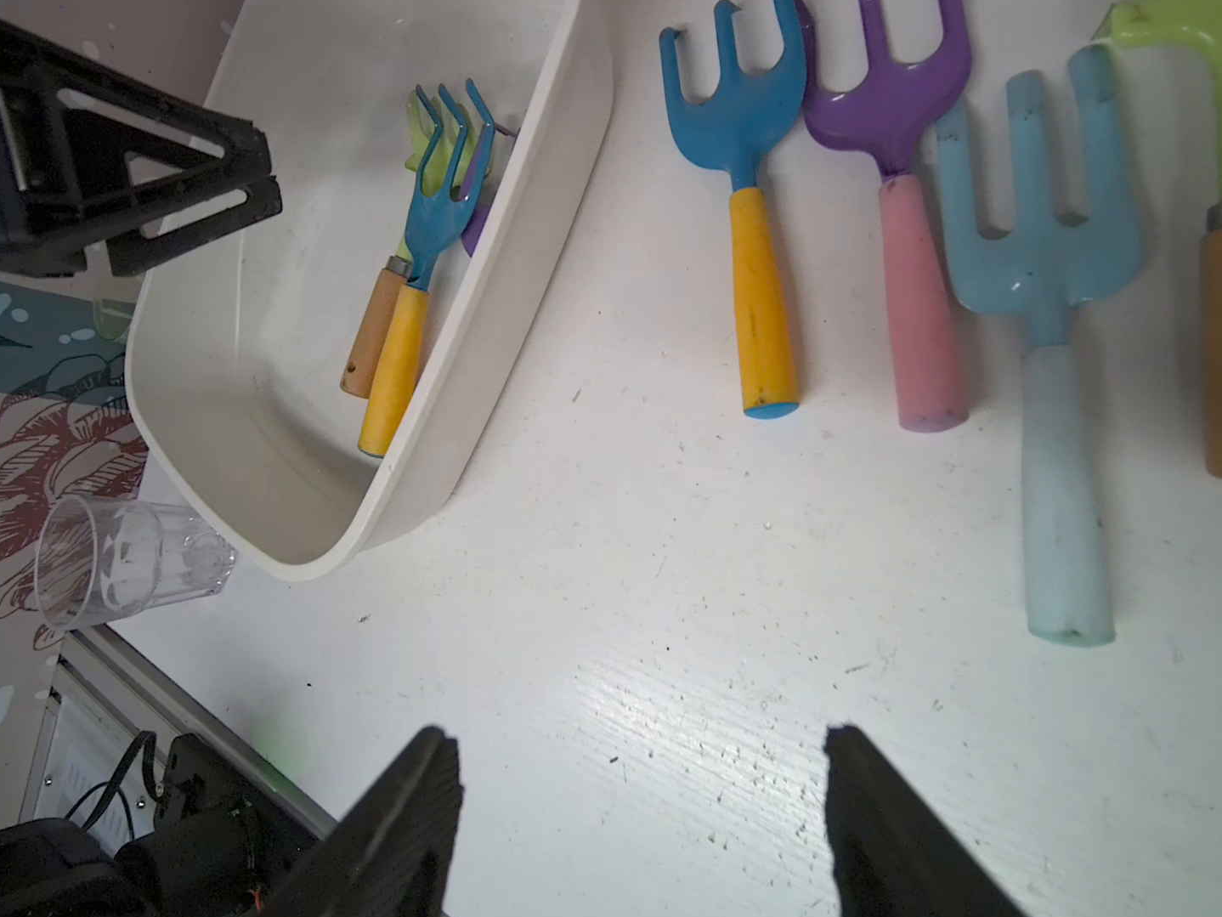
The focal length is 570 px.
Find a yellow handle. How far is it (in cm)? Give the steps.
Position in the image: (758, 286)
Endpoints: (750, 187), (772, 418)
Span in the image = √((772 − 750)² + (418 − 187)²) = 232 px
Physical span ≈ 10.4 cm
Depth = focal length × physical span ÷ span in the image = 570 × 10.4 ÷ 232 = 25.6 cm
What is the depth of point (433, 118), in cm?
37.9
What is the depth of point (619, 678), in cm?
29.2
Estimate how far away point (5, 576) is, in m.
0.483
